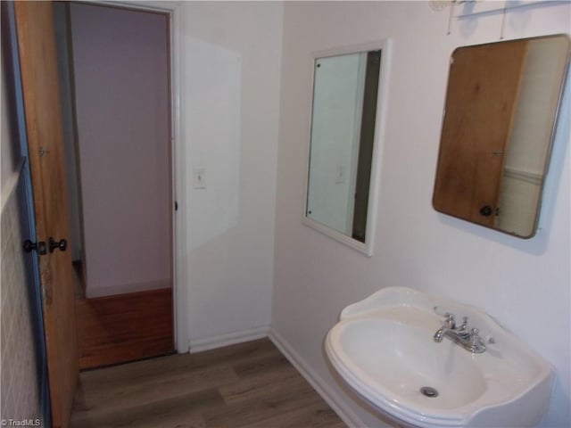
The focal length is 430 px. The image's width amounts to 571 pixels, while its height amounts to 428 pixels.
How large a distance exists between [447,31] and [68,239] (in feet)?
6.17

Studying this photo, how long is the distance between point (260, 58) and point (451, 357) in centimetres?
191

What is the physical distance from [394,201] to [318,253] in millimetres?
670

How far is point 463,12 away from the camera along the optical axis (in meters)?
1.41

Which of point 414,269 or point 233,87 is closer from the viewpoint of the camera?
point 414,269

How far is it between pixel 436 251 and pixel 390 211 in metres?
0.29

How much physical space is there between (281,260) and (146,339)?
1057 millimetres

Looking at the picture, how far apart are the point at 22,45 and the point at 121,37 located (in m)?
2.06

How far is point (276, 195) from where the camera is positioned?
9.05 feet

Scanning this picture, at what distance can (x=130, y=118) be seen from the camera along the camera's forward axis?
3371 millimetres

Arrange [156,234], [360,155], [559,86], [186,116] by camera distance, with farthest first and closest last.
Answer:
[156,234]
[186,116]
[360,155]
[559,86]

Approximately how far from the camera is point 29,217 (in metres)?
1.77

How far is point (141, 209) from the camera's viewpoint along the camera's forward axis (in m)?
3.55

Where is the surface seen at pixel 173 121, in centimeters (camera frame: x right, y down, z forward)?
(-62, -51, 237)

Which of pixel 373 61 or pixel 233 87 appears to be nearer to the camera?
pixel 373 61

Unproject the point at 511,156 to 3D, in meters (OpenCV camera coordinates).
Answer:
(0.69, -0.18, 1.30)

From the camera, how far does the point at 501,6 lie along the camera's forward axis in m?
1.28

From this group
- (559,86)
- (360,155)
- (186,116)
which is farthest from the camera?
(186,116)

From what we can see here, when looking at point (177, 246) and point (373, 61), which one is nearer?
point (373, 61)

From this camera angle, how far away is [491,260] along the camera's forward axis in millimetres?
1395

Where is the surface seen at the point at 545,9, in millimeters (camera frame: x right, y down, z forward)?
(719, -566, 1177)

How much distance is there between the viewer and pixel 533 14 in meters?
1.21

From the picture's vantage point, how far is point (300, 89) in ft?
7.87
